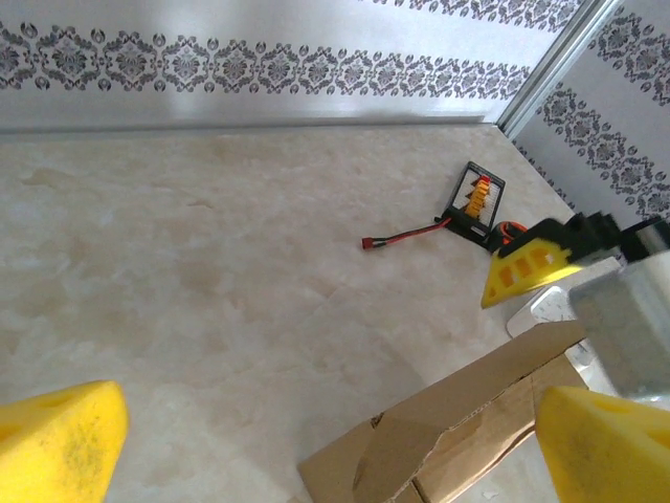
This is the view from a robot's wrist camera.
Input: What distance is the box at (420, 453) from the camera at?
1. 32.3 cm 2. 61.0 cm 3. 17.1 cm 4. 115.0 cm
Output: 3. 17.1 cm
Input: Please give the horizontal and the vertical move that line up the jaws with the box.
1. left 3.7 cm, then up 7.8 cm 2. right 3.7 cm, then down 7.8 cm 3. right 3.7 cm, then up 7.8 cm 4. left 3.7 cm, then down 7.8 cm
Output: 2. right 3.7 cm, then down 7.8 cm
